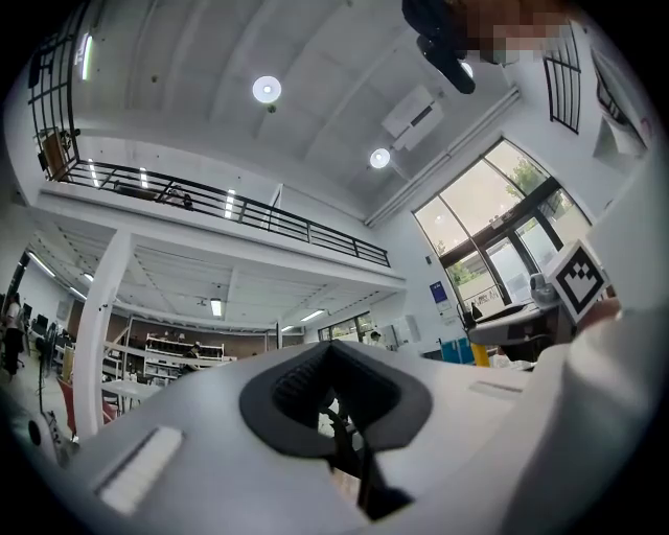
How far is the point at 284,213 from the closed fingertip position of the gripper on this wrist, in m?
3.229

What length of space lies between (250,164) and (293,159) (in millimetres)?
1545

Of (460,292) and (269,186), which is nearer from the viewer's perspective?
(460,292)

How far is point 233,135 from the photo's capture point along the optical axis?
321.0cm

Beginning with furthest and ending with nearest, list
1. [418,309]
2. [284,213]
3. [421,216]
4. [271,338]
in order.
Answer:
[271,338] > [421,216] > [418,309] > [284,213]

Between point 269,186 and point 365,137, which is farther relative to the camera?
point 269,186

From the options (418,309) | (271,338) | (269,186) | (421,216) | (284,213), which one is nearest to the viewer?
(284,213)

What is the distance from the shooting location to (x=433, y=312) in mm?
3362

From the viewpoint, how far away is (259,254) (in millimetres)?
2086

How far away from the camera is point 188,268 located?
7.378ft

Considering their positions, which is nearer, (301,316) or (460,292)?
(460,292)

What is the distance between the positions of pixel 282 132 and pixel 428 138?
436.5 cm

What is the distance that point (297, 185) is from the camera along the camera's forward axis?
12.656 ft

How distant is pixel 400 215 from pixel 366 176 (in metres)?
1.774

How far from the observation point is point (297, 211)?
3620mm

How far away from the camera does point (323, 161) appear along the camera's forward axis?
171.32 inches

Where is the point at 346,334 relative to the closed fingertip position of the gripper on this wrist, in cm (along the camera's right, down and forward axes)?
(60.1, 272.9, 580.5)

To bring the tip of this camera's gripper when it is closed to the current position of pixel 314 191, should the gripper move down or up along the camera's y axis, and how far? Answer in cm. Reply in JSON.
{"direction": "up", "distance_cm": 209.3}

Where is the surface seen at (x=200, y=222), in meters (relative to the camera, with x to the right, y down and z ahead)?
(-1.675, -0.549, 1.643)

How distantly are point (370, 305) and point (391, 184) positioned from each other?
4.234 meters

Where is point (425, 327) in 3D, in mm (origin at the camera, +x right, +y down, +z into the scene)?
(2345, 1557, 3407)

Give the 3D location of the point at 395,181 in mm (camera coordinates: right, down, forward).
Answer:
(2226, -2890, 4849)

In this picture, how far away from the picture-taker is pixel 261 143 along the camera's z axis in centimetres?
372.8

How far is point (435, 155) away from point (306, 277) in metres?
5.023

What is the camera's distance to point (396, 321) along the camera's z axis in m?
3.729

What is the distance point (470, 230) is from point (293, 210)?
443.5 centimetres

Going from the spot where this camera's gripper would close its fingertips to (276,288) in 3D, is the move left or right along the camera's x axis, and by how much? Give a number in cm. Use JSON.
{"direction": "left", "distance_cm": 124.0}
